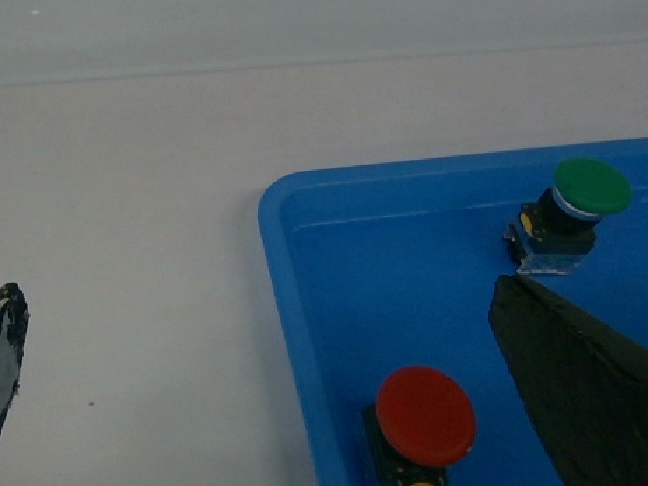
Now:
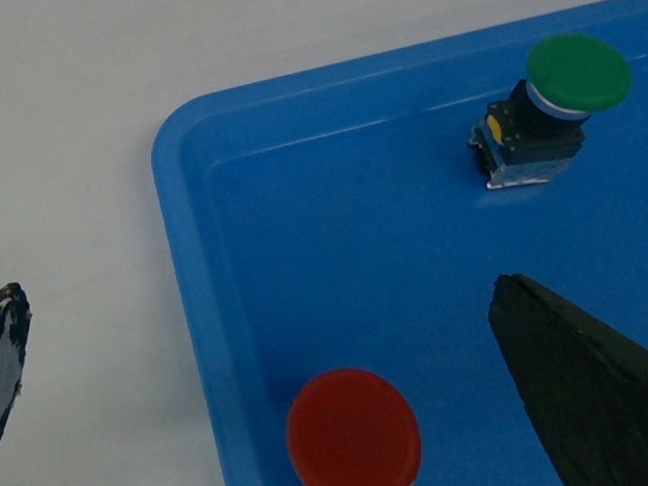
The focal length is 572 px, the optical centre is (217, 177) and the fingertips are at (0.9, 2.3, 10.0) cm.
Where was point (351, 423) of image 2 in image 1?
[425, 401]
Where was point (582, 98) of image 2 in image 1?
[595, 204]
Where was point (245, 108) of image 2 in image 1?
[332, 185]
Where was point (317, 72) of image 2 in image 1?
[388, 166]
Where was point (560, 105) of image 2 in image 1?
[578, 208]
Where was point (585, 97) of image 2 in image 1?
[597, 203]
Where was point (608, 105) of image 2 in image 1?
[614, 211]
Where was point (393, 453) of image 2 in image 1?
[457, 424]
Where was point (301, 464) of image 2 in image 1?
[389, 426]
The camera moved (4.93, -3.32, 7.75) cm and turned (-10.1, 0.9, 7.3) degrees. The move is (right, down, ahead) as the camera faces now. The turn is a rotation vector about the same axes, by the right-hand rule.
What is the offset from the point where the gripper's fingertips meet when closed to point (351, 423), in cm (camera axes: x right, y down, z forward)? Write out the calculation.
Same point in image 1: (425, 401)
Lens distortion: small
Without the rotation = (425, 401) rotated by (10.1, -0.9, -7.3) degrees = (425, 265)
Shift in y = 265 - 423 = -158 px
Pixels from centre = 265 - 177 = 88 px
Depth = (focal length * move down - pixels from centre * move ahead) / shift = (572 * (-3.32) - 88 * 7.75) / (-158) = (-1899.04 - 682) / (-158) = -2581.04 / (-158) = 16.3 cm
Right of the camera = (x - centre x) * depth / focal length = (351 - 217) * 16.3 / 572 = 3.8 cm
Down from the camera = (y - centre y) * depth / focal length = (423 - 177) * 16.3 / 572 = 7.0 cm
Offset = (right, down, depth) - fingertips = (3.8, 7.0, 16.3) - (0.9, 2.3, 10.0) = (2.9, 4.7, 6.3) cm
Is that point where the fingertips would close? no
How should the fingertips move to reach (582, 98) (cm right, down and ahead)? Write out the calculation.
Same point in image 1: (595, 204)
Lens distortion: small
Without the rotation = (595, 204) rotated by (10.1, -0.9, -7.3) degrees = (582, 55)
Shift in y = 55 - 98 = -43 px
Pixels from centre = 55 - 177 = -122 px
Depth = (focal length * move down - pixels from centre * move ahead) / shift = (572 * (-3.32) - (-122) * 7.75) / (-43) = (-1899.04 - (-945.5)) / (-43) = -953.54 / (-43) = 22.2 cm
Right of the camera = (x - centre x) * depth / focal length = (582 - 217) * 22.2 / 572 = 14.2 cm
Down from the camera = (y - centre y) * depth / focal length = (98 - 177) * 22.2 / 572 = -3.1 cm
Offset = (right, down, depth) - fingertips = (14.2, -3.1, 22.2) - (0.9, 2.3, 10.0) = (13.3, -5.4, 12.2) cm
Is that point where the fingertips would close? no
